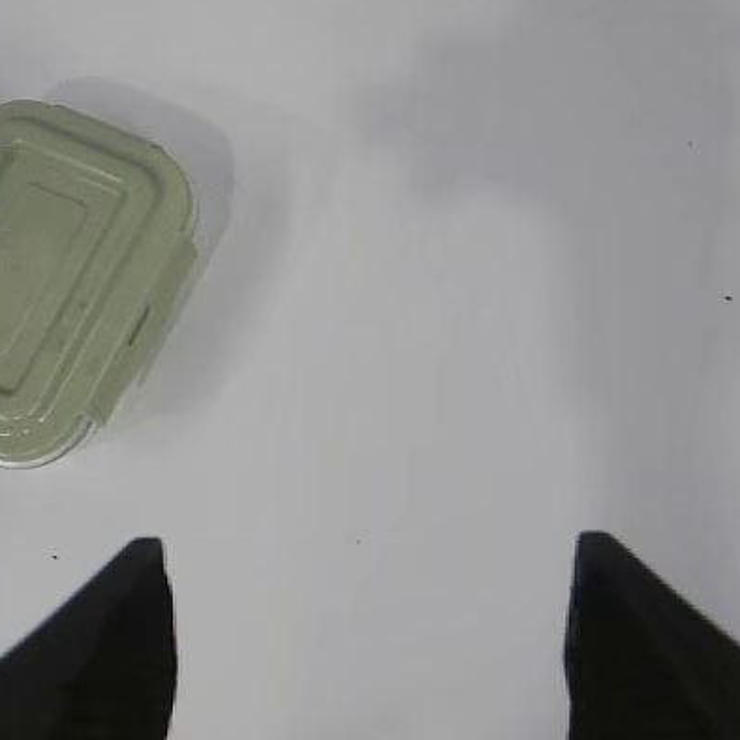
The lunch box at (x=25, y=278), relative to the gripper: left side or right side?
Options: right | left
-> left
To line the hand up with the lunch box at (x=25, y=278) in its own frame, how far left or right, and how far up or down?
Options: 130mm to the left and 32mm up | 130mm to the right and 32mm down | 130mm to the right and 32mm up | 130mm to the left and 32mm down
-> 130mm to the left and 32mm down
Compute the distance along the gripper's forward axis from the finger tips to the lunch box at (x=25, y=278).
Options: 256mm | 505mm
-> 256mm
